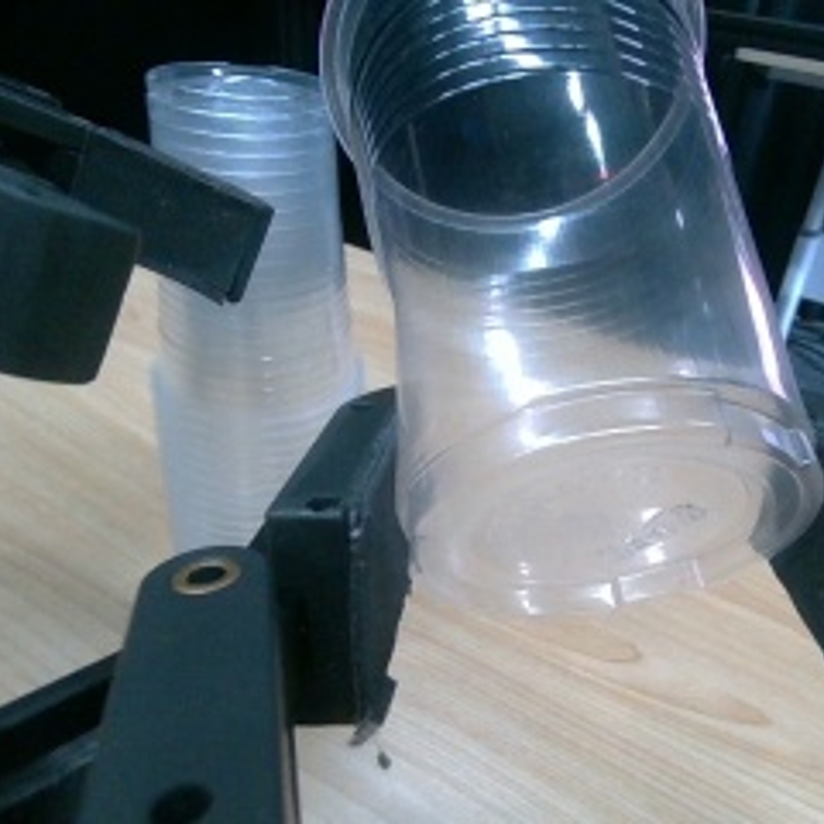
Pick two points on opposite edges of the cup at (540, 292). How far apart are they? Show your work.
Physical span ≈ 4.0 cm
Edges: (400, 318), (755, 254)
Span in the image = √((755 − 400)² + (318 − 254)²) = 361 px
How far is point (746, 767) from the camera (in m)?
0.251
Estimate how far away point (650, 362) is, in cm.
7.2
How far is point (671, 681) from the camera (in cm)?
27.9
